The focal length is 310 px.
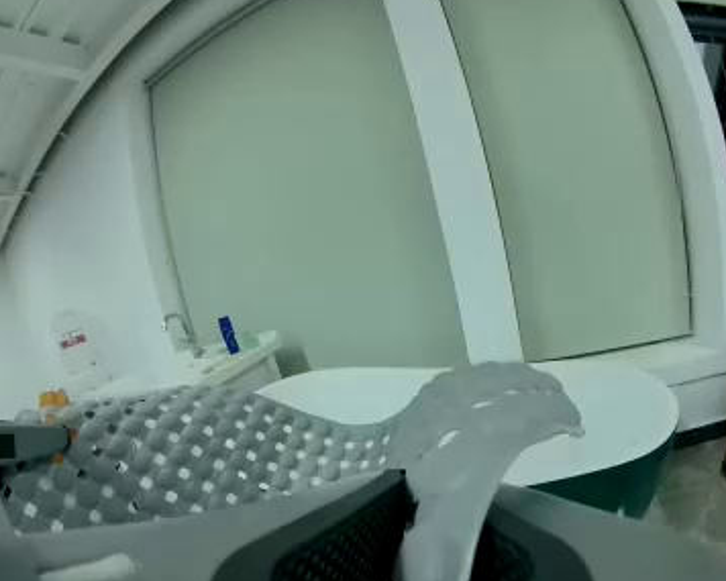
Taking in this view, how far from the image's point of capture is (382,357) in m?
1.296

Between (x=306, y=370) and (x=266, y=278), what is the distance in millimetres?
469

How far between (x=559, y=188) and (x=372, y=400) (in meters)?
1.014

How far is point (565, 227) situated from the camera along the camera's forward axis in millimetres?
943

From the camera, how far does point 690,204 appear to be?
708mm

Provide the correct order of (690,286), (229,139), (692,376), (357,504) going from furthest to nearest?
(229,139), (690,286), (692,376), (357,504)

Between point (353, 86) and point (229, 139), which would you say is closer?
point (353, 86)

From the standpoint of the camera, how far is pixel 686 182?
706 millimetres

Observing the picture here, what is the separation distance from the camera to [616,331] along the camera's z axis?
90.6cm

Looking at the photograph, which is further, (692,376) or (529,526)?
(692,376)

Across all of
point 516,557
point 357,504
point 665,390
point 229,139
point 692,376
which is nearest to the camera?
point 516,557

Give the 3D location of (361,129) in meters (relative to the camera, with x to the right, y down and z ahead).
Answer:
(-0.019, -0.643, 1.185)

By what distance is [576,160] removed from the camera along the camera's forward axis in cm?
89.6

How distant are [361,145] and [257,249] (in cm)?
66.3

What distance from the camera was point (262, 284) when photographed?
147.2cm

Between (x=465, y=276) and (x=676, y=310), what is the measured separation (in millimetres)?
851

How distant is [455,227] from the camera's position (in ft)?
3.250

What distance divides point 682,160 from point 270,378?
1.799 meters

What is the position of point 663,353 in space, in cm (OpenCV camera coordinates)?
(106.2, 20.7, 76.6)

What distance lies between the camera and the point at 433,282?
1.170m

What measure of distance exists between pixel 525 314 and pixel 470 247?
0.343 meters

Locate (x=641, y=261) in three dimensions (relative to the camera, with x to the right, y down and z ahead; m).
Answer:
(0.994, -0.130, 0.844)

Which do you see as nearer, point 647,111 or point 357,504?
point 357,504
